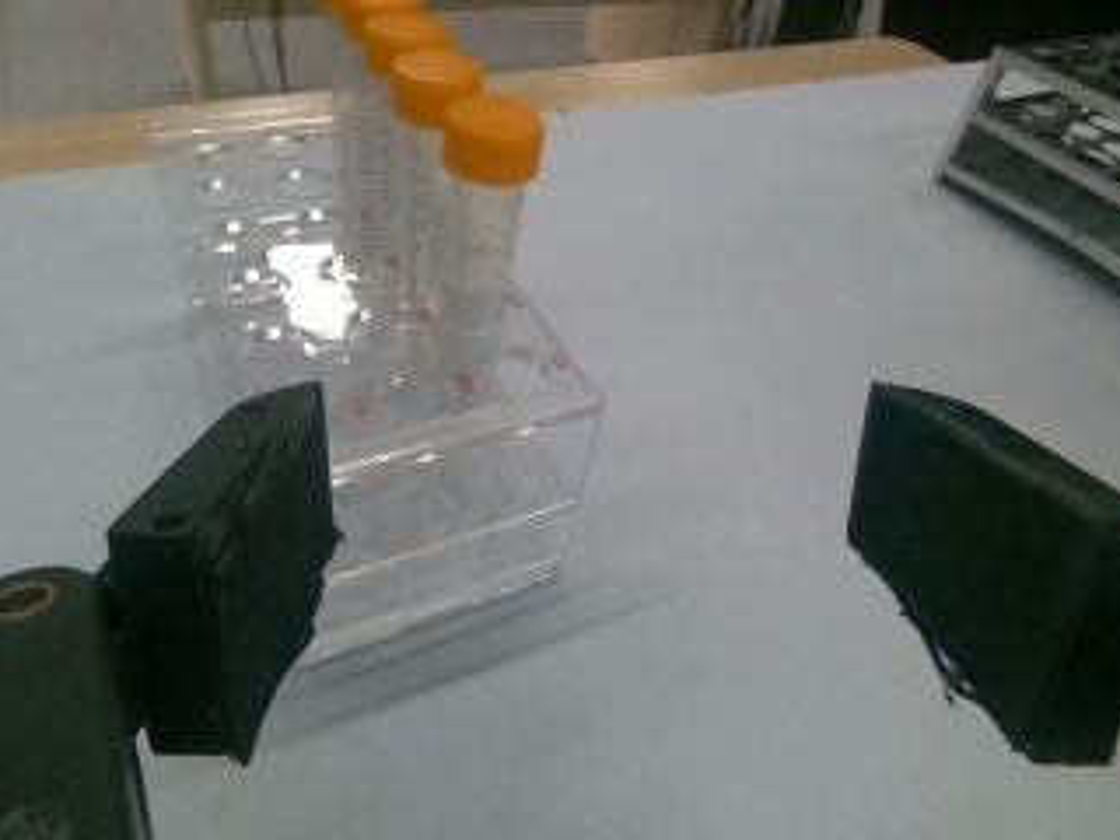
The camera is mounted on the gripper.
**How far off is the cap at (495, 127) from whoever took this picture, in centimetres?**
15.4

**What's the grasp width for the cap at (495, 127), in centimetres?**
1.9

